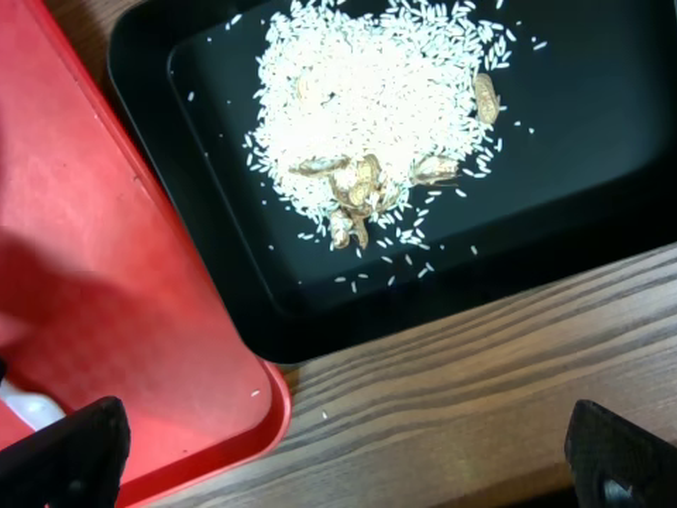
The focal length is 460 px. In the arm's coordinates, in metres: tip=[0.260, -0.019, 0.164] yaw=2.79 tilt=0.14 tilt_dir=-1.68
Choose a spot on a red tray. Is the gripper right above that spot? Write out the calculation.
Red tray: pixel (64, 275)
Spot straight below the gripper: (359, 229)
Error right in the picture ≈ -0.182 m
Error up in the picture ≈ -0.035 m
Picture right, in the arm's axes = (cos(yaw), sin(yaw)) = (cos(2.79), sin(2.79)) = (-0.939, 0.344)
Picture up, in the arm's axes = (-sin(yaw), cos(yaw)) = (-0.344, -0.939)
Move = error right * picture right + error up * picture up = -0.182 * (-0.939, 0.344) + (-0.035) * (-0.344, -0.939) = (0.183, -0.030) m
Goal = tip + move = (0.260, -0.019) + (0.183, -0.030) = (0.443, -0.049) m
Length of the move = sqrt(0.183^2 + (-0.030)^2) = 0.185 m
Lined up (within 0.02 m)? 0.185 >= 0.02, so no
